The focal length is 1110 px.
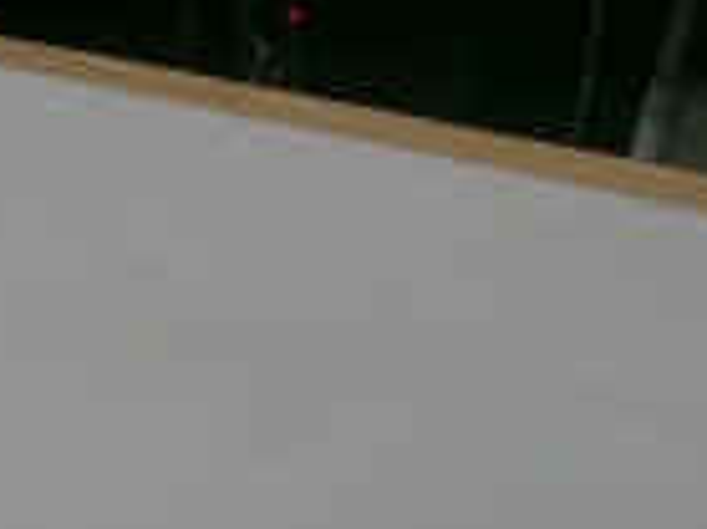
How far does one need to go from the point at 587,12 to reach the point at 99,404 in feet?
4.74

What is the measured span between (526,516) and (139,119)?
0.28 m

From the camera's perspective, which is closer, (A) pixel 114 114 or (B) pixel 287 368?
(B) pixel 287 368

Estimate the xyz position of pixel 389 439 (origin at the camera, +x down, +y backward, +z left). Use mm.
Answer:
(44, -281, -8)

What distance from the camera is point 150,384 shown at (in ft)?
0.96

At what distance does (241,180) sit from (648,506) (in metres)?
0.21

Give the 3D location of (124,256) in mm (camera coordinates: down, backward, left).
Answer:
(-3, -359, 75)

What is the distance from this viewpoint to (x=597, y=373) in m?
0.32

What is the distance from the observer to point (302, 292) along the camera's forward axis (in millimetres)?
349

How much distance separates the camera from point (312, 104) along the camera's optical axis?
54.9 centimetres

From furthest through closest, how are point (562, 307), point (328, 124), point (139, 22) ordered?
point (139, 22) → point (328, 124) → point (562, 307)

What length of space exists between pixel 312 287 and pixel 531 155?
0.638ft

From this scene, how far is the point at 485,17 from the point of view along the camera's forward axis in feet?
5.54

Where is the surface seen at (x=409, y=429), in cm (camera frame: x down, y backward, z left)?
(4.2, -28.6, -1.4)

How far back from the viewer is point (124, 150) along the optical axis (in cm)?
44.4

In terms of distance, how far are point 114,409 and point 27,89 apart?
27.0 centimetres

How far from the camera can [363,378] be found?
30.5cm

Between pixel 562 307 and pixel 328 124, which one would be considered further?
pixel 328 124

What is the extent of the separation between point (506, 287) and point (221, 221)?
0.327 feet

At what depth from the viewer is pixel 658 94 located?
63.58 inches

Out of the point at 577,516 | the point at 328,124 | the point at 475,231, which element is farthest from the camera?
the point at 328,124

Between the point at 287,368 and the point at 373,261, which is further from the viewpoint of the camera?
the point at 373,261

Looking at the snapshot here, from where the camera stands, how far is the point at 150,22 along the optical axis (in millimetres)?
1612
